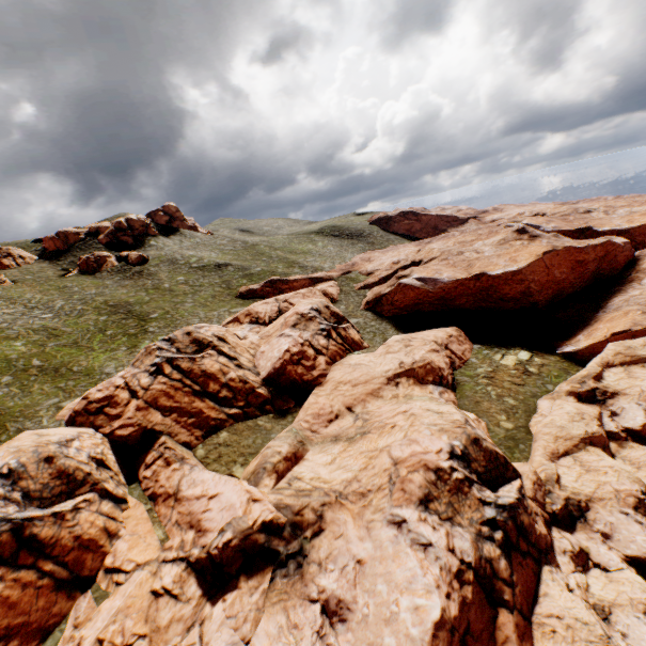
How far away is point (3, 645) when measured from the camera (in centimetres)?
1746

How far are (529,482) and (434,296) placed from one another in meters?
30.0

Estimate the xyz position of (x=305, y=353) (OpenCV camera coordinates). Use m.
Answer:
(-1.87, 3.40, 37.66)

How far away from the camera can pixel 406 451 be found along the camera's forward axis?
22.5 meters

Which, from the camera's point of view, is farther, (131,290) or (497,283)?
(131,290)

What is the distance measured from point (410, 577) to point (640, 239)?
7228cm

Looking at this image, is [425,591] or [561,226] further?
[561,226]

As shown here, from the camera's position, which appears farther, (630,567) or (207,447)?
(207,447)

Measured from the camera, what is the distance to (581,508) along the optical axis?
2268 centimetres

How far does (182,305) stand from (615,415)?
55.3m

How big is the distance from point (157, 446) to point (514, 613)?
85.9 ft

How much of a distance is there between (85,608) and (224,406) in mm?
15818

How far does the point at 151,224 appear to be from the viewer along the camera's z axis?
76502mm

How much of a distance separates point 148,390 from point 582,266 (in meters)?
58.2

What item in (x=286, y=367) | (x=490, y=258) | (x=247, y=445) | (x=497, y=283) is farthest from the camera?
(x=490, y=258)

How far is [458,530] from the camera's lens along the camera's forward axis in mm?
18272

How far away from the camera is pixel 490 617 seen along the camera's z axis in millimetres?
16419

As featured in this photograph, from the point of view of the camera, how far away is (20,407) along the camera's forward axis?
112 feet

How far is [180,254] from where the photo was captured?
2866 inches

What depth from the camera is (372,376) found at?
35.3 metres

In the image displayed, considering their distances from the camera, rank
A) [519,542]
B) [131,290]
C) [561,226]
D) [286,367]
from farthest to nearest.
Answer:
[561,226] > [131,290] > [286,367] > [519,542]

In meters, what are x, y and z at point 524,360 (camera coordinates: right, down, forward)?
(23.93, 4.43, 40.17)

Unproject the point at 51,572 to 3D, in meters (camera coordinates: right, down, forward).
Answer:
(-15.27, 14.07, 19.76)
